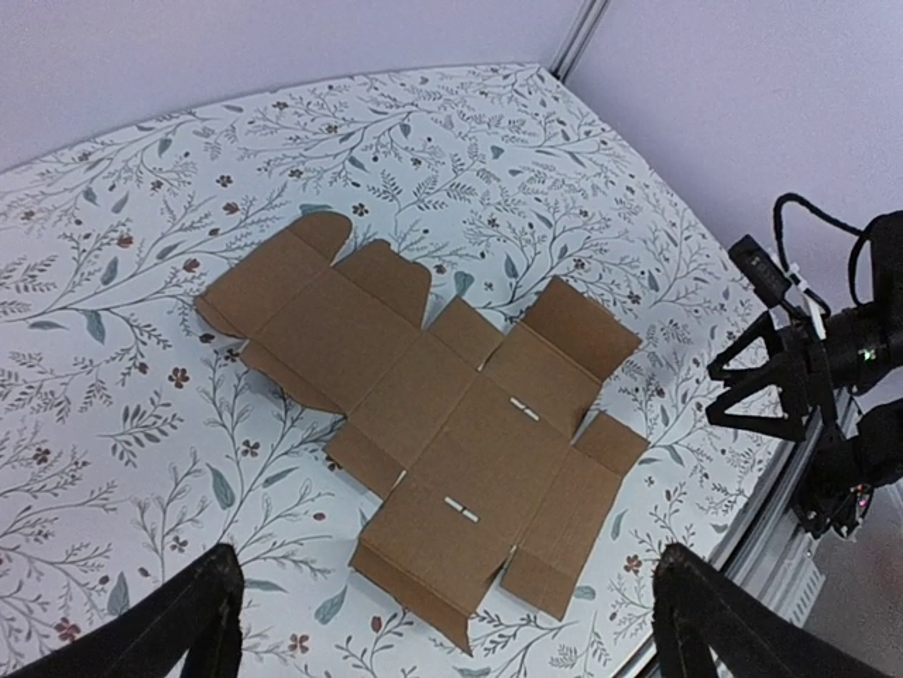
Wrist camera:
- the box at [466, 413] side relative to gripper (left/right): right
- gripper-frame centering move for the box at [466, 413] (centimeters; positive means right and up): 1.4, -13.3
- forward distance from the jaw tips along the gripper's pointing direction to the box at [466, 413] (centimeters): 25.9
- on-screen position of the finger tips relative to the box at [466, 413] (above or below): below
